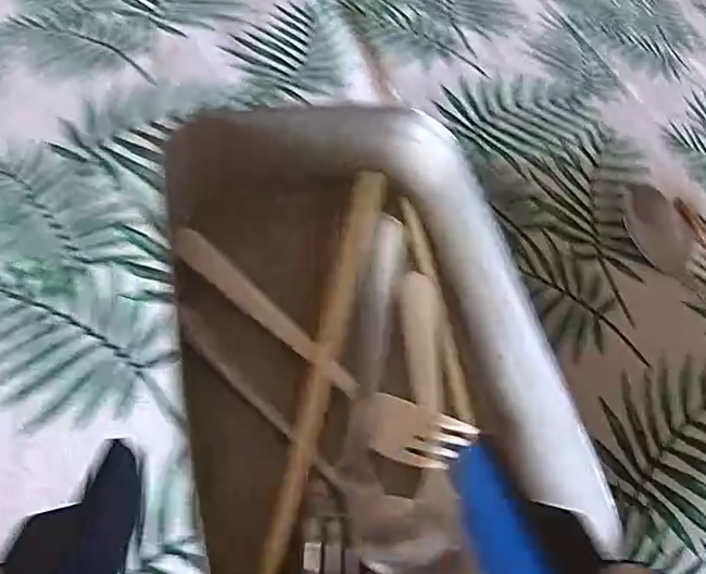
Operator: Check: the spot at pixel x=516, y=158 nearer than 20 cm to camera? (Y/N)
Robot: N
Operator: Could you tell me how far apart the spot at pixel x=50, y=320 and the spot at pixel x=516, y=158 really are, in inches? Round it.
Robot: 10 in
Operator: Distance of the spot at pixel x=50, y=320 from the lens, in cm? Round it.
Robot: 25 cm
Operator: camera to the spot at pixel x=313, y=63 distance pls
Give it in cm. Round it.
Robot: 38 cm
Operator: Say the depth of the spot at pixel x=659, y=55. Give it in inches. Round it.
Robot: 19 in
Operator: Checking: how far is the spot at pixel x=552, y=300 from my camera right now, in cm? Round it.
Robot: 30 cm
